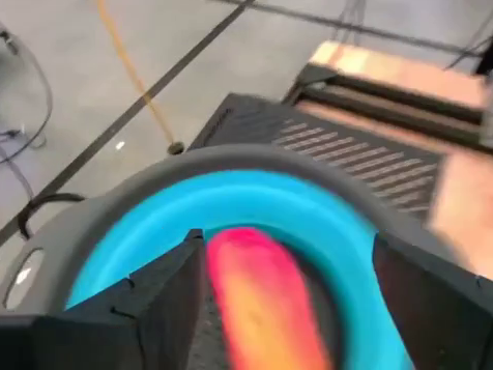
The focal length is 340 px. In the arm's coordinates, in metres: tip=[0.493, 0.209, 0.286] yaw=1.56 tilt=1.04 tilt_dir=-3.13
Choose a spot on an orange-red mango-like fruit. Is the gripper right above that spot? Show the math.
Orange-red mango-like fruit: pixel (254, 292)
Where the gripper would land: (284, 329)
Gap right in the image ≈ -0.016 m
Gap up in the image ≈ 0.020 m
Image right, in the arm's axes = (cos(yaw), sin(yaw)) = (cos(1.56), sin(1.56)) = (0.011, 1.000)
Image up, in the arm's axes = (-sin(yaw), cos(yaw)) = (-1.000, 0.011)
Move = gap right × image right + gap up × image up = -0.016 × (0.011, 1.000) + 0.020 × (-1.000, 0.011) = (-0.020, -0.016) m
Target = tip + move = (0.493, 0.209) + (-0.020, -0.016) = (0.473, 0.193) m
Distance to move = √((-0.020)² + (-0.016)²) = 0.026 m
Lined up (within 0.02 m)? 0.026 ≥ 0.02, so no
